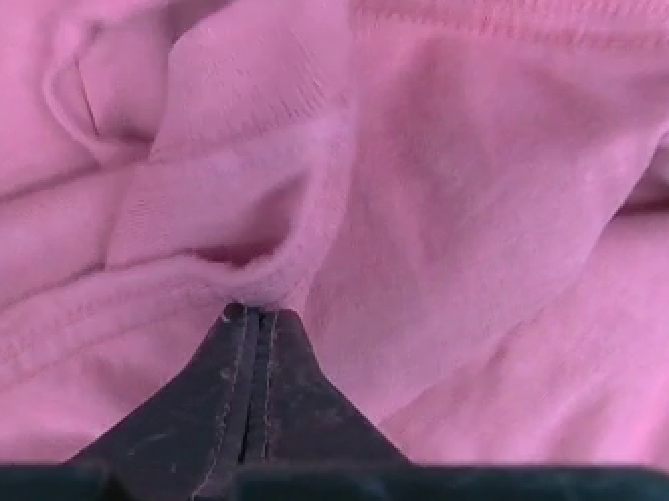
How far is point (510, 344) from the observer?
0.585 feet

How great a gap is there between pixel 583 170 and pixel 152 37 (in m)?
0.088

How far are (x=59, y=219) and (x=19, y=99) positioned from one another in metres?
0.025

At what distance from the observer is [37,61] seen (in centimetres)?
15.3

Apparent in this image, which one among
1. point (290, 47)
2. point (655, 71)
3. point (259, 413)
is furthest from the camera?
point (655, 71)

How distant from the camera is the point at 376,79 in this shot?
162 mm

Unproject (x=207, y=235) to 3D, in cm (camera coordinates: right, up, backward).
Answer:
(-2.5, 0.3, -15.5)

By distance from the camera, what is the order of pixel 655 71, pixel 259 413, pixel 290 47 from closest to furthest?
pixel 259 413 < pixel 290 47 < pixel 655 71

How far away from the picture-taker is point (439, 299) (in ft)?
0.509

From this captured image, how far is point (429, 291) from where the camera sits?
0.155 metres

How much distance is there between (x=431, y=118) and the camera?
0.161 metres

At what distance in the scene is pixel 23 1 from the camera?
0.149 meters

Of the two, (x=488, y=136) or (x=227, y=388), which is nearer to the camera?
(x=227, y=388)

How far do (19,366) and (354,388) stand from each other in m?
0.070

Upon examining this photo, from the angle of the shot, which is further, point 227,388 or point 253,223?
point 253,223

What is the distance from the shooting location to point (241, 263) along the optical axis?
15.7 centimetres

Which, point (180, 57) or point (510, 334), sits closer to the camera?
point (180, 57)

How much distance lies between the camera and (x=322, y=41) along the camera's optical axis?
148mm

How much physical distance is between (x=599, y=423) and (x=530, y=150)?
0.230 feet

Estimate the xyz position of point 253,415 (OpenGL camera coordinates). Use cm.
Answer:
(-0.9, -1.9, -9.1)

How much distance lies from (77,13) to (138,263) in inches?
1.98

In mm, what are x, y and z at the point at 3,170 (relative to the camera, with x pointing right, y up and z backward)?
(-68, 16, -158)

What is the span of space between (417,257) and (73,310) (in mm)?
70
